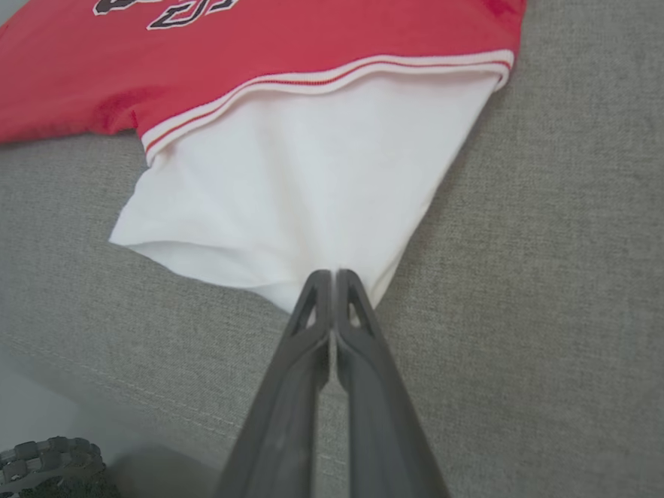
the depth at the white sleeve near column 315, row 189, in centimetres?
13.7 cm
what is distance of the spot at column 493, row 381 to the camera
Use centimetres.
11.1 cm
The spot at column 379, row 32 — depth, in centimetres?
14.8 cm
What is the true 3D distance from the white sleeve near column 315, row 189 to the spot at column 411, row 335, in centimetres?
6.2 cm
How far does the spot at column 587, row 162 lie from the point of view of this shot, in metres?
0.116 m
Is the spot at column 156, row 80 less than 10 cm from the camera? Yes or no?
No
